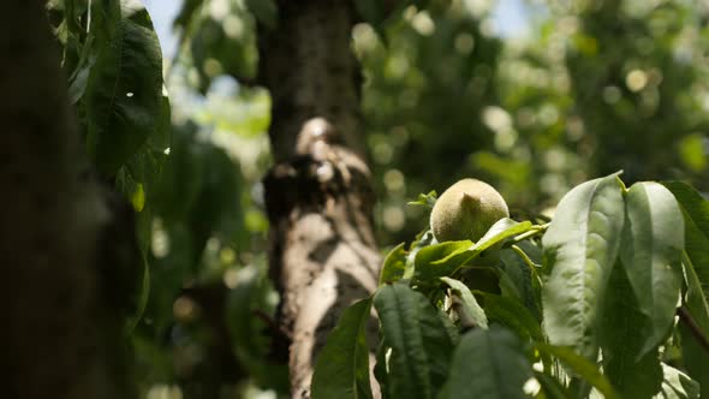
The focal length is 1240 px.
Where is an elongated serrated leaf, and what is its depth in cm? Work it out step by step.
Pixel: (581, 261)
Endpoints: (564, 345), (595, 179)
Size in pixels = √((595 - 564)² + (345 - 179)²) = 169 px
Physical size ≈ 7.8 cm
Distance from the camera = focal length × physical size / size in pixels = 1240 × 7.8 / 169 = 57.2 cm
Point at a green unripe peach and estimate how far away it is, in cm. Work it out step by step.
Pixel: (466, 210)
Endpoints: (432, 227), (501, 196)
Size in pixels = √((501 - 432)² + (227 - 196)²) = 76 px
Physical size ≈ 4.4 cm
Distance from the camera = focal length × physical size / size in pixels = 1240 × 4.4 / 76 = 71.8 cm
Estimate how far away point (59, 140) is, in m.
0.45
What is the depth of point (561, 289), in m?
0.57
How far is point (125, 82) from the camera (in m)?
0.63
